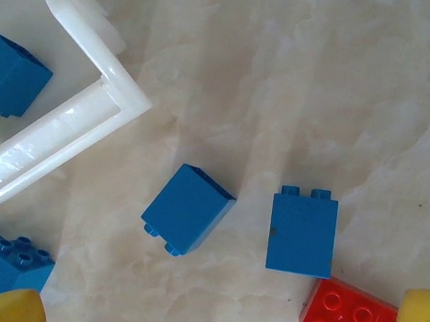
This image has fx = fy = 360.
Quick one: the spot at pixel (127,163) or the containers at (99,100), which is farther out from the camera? The spot at pixel (127,163), by depth.
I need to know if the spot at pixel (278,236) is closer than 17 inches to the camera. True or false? True
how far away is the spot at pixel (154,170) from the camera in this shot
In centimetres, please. Depth: 23.0 centimetres.
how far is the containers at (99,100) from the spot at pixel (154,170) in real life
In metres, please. About 0.057 metres apart.
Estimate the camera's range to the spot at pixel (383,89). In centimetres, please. About 20.6 centimetres.
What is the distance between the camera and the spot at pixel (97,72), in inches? The depth is 9.6 inches.
